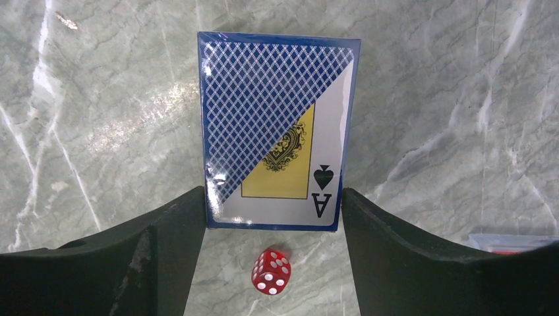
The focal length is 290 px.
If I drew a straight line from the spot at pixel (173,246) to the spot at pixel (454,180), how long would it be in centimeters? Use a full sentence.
As the crow flies, the spot at pixel (173,246) to the spot at pixel (454,180) is 14.8 cm.
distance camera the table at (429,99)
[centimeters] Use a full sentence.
The z-distance from the camera to the table at (429,99) is 14.2 cm.
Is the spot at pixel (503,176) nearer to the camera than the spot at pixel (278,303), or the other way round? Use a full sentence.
Measured from the camera, the closer of the spot at pixel (278,303) and the spot at pixel (503,176) is the spot at pixel (503,176).
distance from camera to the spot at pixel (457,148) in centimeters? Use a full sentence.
The spot at pixel (457,148) is at a depth of 15.2 cm.
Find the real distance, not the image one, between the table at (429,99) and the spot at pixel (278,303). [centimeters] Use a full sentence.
The distance from the table at (429,99) to the spot at pixel (278,303) is 15.4 cm.
